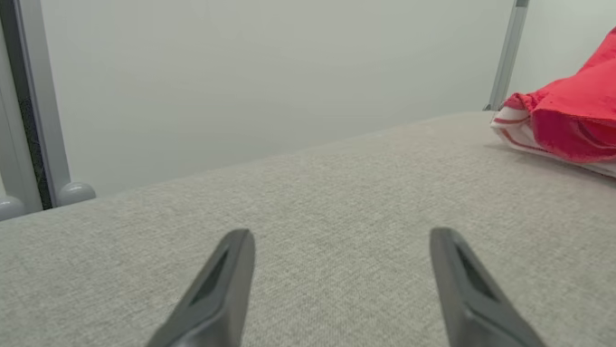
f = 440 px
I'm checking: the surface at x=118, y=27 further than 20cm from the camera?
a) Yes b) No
a)
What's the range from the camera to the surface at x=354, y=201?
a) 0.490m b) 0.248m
b)
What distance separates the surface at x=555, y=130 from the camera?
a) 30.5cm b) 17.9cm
a)
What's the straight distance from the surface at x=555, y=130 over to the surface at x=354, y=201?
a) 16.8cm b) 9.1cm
a)
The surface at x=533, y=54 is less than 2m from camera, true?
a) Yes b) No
a)
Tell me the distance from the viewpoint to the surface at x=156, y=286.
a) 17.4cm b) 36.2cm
a)
